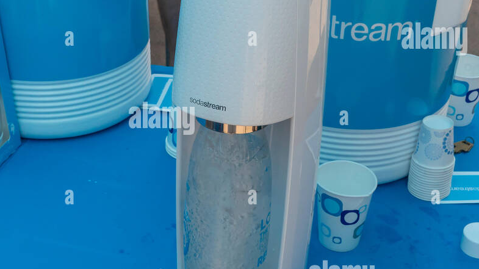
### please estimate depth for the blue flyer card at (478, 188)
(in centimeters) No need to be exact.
115 cm.

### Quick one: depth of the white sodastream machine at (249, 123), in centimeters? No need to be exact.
86 cm.

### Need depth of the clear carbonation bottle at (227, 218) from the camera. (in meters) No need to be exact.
0.93 m.

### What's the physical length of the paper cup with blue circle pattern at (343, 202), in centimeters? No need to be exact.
10 cm.

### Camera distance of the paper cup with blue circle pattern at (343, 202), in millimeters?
1034 mm.

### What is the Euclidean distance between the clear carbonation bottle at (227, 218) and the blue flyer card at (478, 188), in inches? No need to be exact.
15 in.

